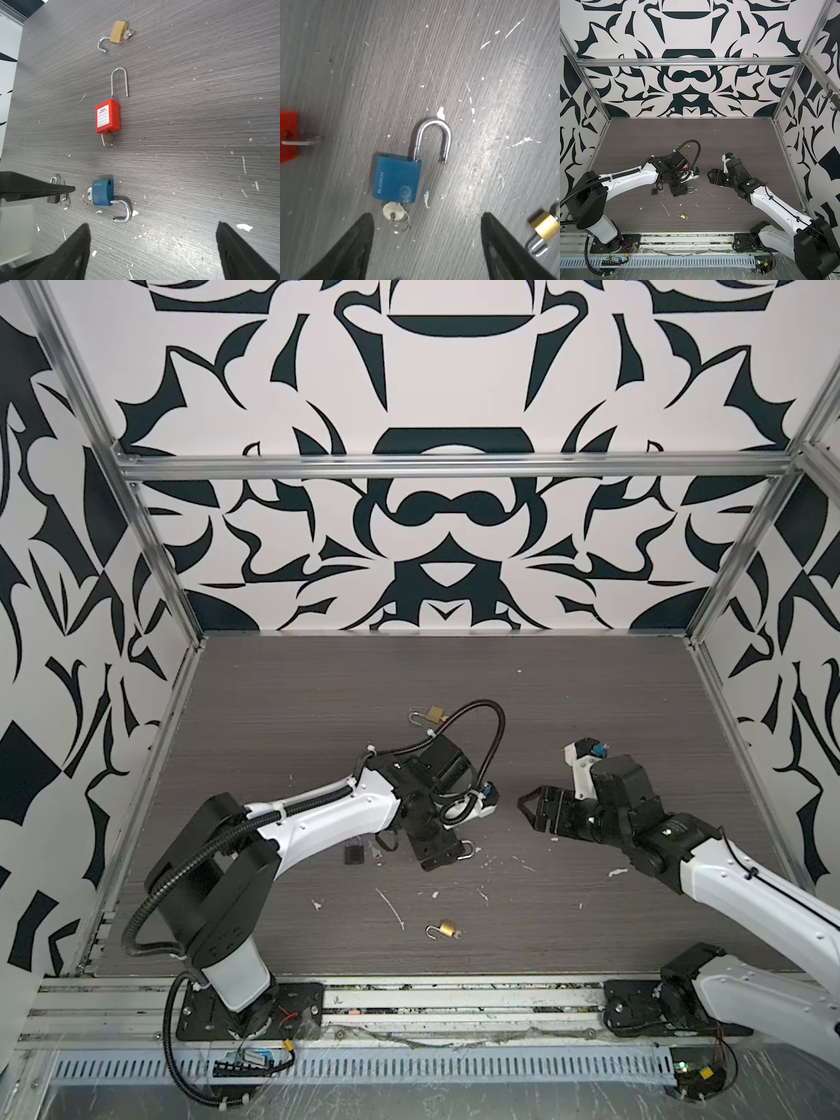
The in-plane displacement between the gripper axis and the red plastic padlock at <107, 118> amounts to 0.072 meters to the left and 0.005 meters up.
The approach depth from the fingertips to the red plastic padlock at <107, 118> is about 0.178 meters.
